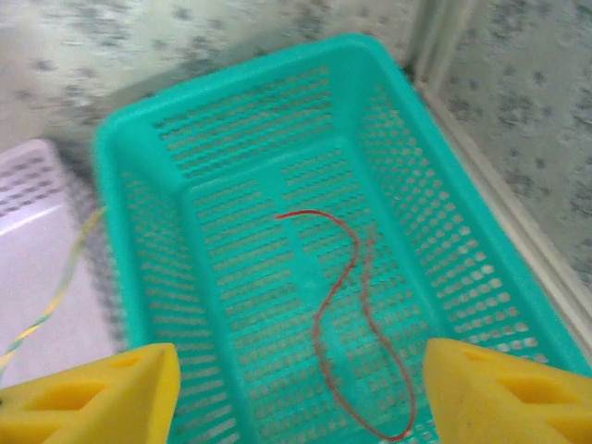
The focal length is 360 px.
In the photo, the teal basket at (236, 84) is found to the left of the gripper.
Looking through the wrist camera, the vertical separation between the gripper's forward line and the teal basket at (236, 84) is 1.8 in up.
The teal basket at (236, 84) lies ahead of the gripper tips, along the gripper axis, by 10.5 in.
